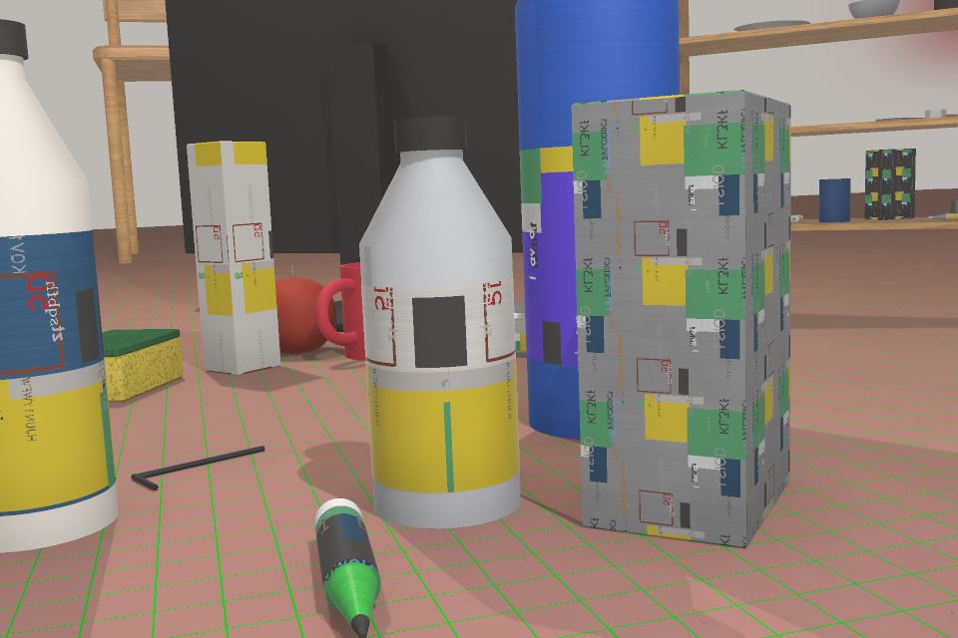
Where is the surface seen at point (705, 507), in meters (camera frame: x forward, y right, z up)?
(0.367, 0.084, -0.071)

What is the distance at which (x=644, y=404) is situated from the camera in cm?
37.2

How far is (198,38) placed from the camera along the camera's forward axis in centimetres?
110.2

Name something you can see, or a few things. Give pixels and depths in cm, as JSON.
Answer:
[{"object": "box", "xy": [683, 312], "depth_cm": 36.0}, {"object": "marker", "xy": [347, 562], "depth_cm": 31.8}]

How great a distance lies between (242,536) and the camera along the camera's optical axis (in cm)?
39.7

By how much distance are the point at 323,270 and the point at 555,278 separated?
1.238 metres

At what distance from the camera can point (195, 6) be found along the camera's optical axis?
1098 millimetres

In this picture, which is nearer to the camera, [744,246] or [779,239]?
[744,246]

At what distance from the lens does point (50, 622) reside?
32.3 centimetres

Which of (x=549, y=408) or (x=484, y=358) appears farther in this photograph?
(x=549, y=408)

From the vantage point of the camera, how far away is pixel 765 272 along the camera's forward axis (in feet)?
1.246

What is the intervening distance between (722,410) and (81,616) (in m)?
0.233

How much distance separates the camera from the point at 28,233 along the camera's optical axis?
0.380m

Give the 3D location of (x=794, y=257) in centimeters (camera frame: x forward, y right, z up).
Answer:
(159.4, 51.3, 10.0)

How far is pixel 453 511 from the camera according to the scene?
396 millimetres

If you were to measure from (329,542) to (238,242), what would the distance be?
1.468 ft

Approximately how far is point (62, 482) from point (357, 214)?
0.627m

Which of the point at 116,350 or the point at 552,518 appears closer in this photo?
the point at 552,518
